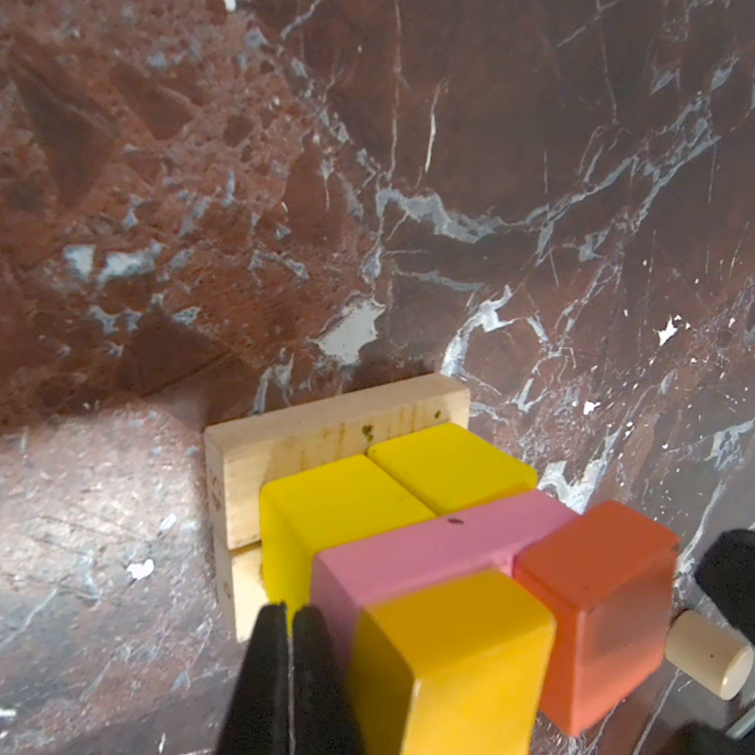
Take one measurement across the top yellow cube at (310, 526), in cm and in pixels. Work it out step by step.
Real size ≈ 3.5 cm
Opposite edges: (261, 561), (388, 474)
Size in the image = √((388 − 261)² + (561 − 474)²) = 154 px
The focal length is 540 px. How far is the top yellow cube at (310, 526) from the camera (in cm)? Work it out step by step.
Distance from the camera = focal length × real size ÷ size in the image = 540 × 3.5 ÷ 154 = 12.3 cm
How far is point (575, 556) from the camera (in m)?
0.10
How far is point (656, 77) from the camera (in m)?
0.18
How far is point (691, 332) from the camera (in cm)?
23.2
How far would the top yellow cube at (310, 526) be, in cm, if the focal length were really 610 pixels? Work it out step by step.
Distance from the camera = focal length × real size ÷ size in the image = 610 × 3.5 ÷ 154 = 13.9 cm
